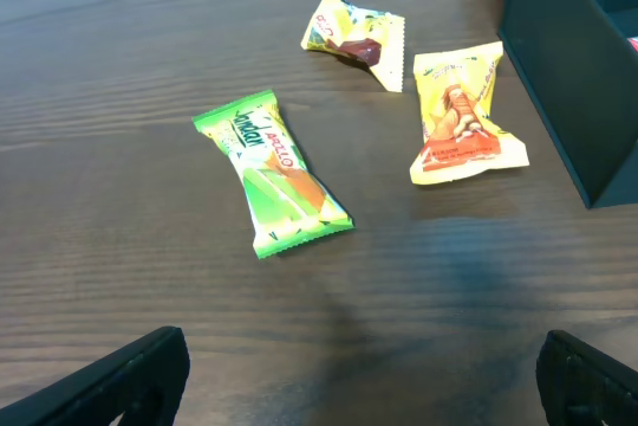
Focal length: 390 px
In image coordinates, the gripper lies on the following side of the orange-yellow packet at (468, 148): left.
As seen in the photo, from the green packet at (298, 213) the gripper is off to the right.
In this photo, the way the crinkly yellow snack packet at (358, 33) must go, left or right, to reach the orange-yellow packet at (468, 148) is right.
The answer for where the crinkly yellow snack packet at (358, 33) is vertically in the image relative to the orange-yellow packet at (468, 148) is up.
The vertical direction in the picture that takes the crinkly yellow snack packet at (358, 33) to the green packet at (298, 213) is down.
